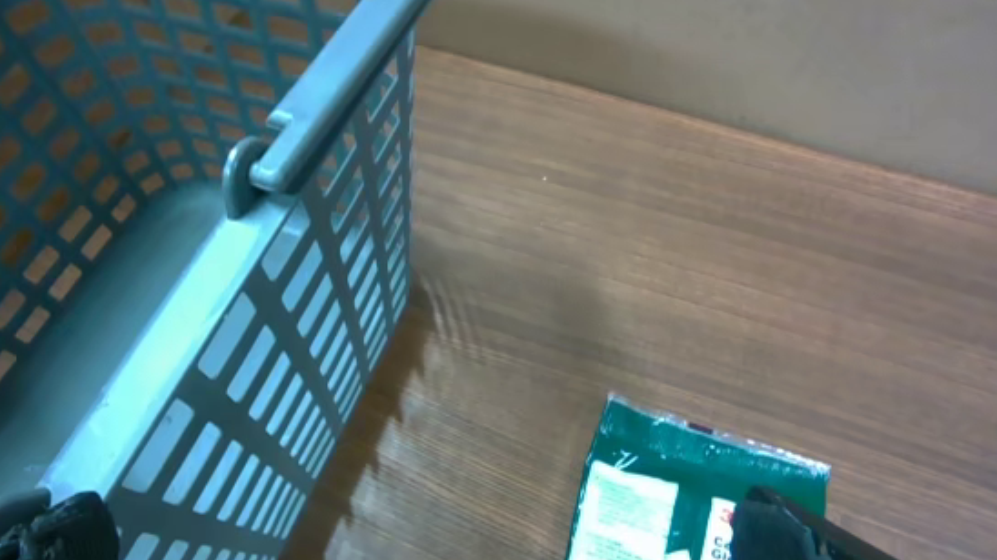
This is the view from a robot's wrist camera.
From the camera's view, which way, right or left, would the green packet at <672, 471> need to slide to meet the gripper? left
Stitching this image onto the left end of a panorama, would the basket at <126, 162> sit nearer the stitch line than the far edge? no
